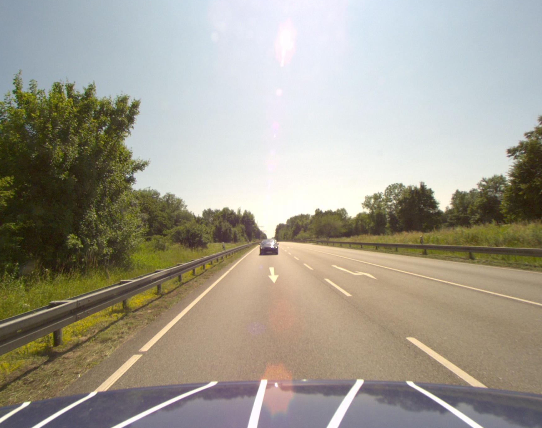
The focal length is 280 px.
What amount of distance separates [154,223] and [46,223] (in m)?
47.0

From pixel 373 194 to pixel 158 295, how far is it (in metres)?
80.3

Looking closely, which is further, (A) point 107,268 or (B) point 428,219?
(B) point 428,219

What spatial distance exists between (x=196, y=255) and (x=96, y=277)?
38.3 feet

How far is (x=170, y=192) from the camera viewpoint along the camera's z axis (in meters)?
74.3

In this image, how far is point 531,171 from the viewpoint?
26.0 metres

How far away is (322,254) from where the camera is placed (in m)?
23.8

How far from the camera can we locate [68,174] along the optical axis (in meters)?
9.35

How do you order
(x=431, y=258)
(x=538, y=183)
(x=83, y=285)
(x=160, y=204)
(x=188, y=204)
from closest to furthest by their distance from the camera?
(x=83, y=285), (x=431, y=258), (x=538, y=183), (x=160, y=204), (x=188, y=204)

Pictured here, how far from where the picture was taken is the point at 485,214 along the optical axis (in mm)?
63279

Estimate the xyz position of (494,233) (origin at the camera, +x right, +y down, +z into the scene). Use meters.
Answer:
(14.70, 1.37, 19.05)

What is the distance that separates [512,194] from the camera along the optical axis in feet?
86.8

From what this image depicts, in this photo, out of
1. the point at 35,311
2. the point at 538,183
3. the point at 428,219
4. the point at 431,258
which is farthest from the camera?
the point at 428,219

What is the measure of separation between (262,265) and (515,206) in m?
24.7

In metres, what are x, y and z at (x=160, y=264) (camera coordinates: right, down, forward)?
(-6.08, 2.82, 15.25)

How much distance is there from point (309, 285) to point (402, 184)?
55.2m

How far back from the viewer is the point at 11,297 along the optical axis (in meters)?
6.39

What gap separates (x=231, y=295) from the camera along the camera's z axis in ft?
26.5

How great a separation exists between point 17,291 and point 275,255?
18.6 metres

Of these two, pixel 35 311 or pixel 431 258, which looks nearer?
pixel 35 311

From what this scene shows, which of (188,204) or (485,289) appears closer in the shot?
(485,289)

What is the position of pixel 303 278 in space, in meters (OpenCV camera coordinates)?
(1.24, 2.54, 10.91)

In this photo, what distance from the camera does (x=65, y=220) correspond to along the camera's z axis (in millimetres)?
8608
